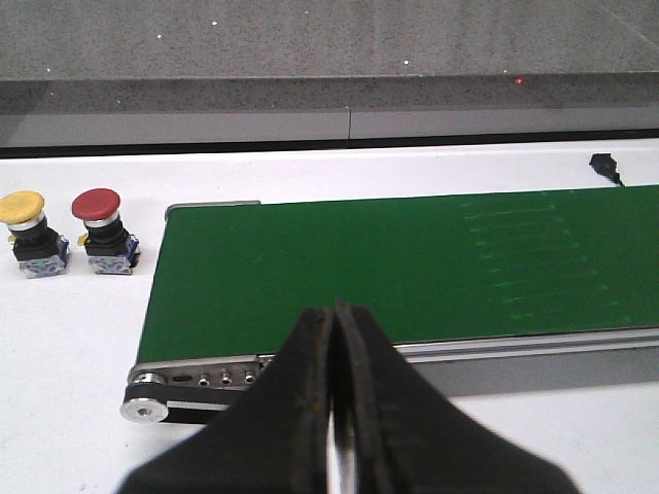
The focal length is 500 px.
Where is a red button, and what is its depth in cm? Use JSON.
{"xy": [98, 206], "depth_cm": 42.1}
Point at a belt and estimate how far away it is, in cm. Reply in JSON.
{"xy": [412, 268], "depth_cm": 38.2}
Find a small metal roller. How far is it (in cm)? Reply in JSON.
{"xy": [145, 411], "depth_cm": 30.4}
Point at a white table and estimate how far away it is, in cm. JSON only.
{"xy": [72, 341], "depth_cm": 41.0}
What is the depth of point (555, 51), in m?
0.60
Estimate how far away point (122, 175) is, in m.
0.57
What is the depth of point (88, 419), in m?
0.36
